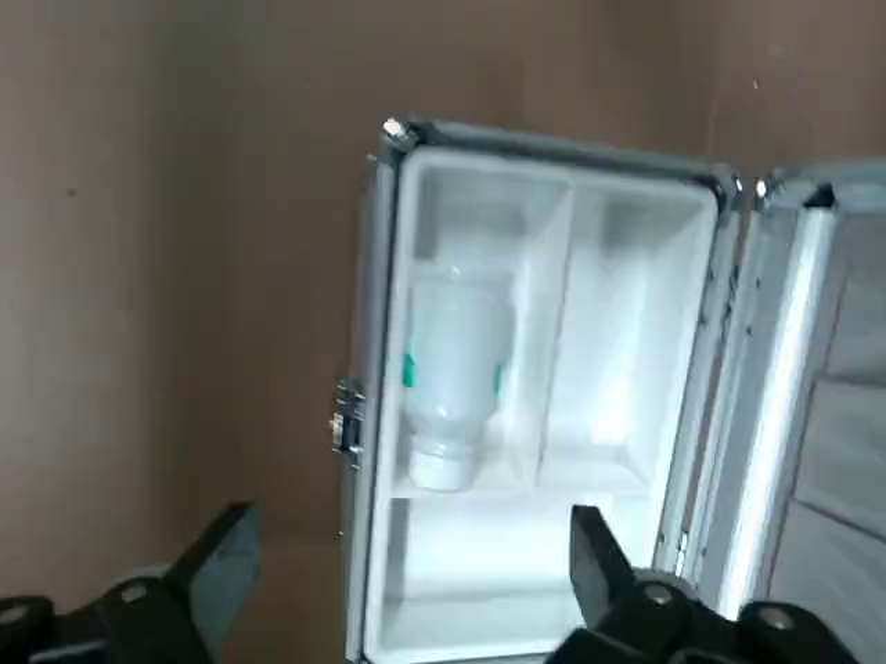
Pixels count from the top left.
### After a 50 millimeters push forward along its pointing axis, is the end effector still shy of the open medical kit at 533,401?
yes

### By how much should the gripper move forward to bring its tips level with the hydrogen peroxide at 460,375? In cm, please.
6.9 centimeters

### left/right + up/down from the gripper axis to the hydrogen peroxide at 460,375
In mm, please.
13 millimeters right, 28 millimeters up

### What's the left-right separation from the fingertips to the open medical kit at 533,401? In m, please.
0.049 meters right

